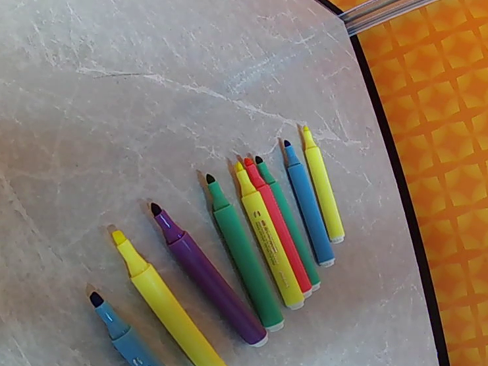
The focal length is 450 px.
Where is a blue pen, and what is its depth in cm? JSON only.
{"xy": [300, 184], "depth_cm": 40.2}
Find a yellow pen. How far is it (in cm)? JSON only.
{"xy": [145, 278], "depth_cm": 23.8}
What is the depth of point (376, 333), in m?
0.484
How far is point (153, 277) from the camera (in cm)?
24.0
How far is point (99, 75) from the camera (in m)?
0.252
